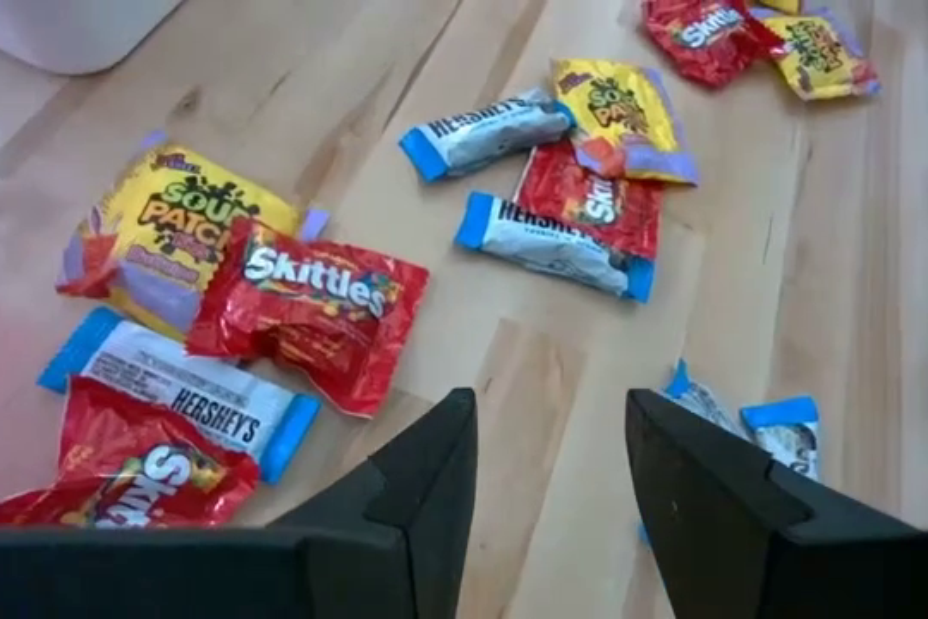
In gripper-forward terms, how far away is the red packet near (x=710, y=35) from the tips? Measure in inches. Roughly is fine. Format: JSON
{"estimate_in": 11}
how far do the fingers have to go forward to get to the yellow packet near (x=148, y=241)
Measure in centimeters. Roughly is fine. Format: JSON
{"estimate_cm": 11}
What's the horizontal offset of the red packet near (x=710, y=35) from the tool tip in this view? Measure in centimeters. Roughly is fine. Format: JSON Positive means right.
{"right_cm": 12}
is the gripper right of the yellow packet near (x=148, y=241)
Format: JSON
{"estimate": true}
